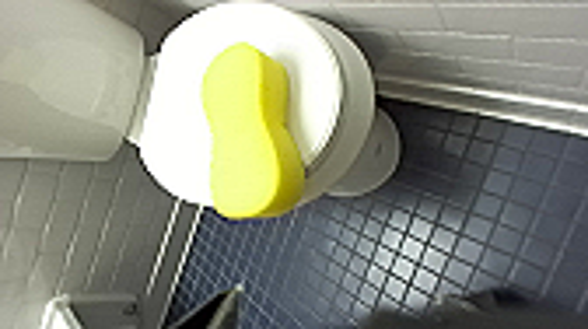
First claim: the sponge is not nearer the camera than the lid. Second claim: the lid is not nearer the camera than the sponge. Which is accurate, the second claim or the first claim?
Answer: the second claim
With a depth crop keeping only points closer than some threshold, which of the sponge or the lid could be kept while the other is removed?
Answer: the sponge
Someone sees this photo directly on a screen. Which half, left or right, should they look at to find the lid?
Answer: left
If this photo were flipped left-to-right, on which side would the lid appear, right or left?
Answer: right
